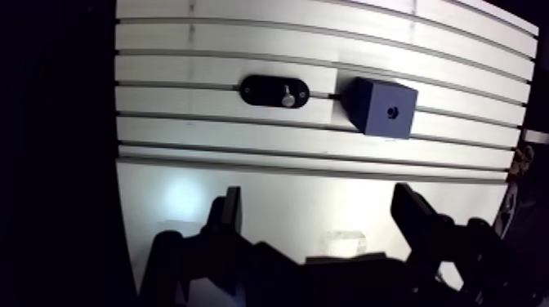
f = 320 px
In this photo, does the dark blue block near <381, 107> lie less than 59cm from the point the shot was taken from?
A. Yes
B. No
A. Yes
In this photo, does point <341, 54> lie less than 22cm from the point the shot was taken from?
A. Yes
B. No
B. No
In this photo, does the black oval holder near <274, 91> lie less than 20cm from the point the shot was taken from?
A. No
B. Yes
A. No
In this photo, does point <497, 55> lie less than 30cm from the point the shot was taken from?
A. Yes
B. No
B. No
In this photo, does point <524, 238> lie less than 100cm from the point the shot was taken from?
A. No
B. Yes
A. No
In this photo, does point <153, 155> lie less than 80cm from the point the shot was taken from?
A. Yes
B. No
A. Yes
